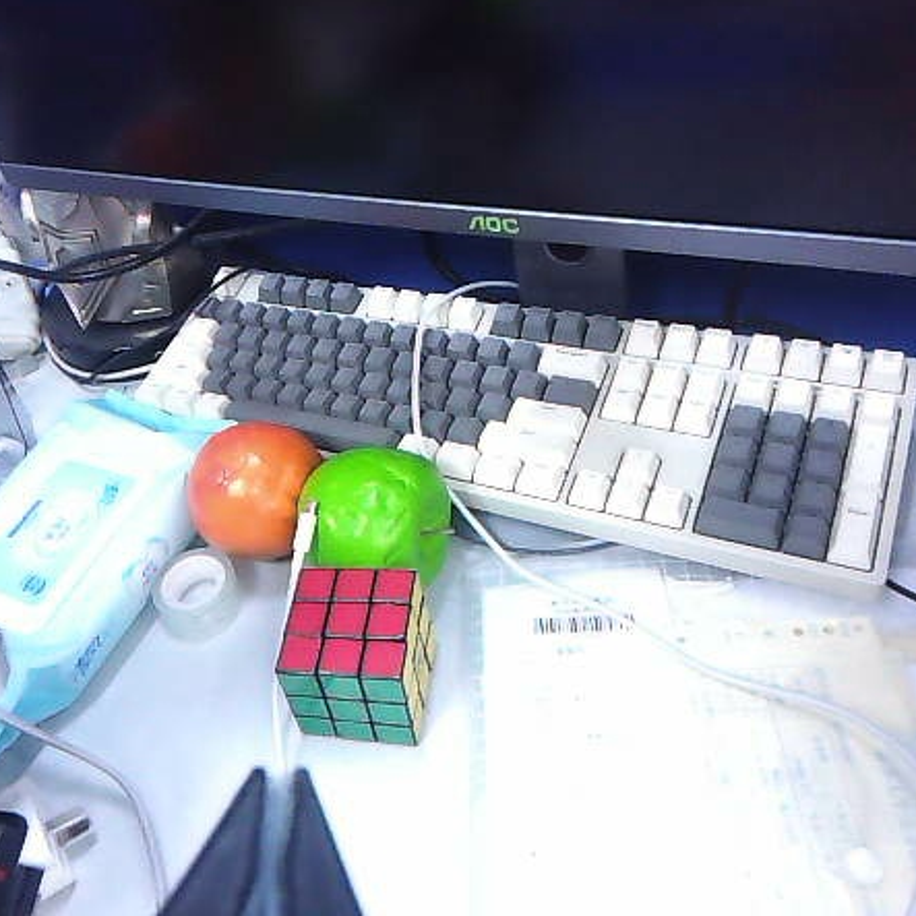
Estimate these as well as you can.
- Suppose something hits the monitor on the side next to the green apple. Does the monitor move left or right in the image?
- right
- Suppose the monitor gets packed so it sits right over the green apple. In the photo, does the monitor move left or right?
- left
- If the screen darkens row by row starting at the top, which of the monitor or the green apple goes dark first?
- the monitor
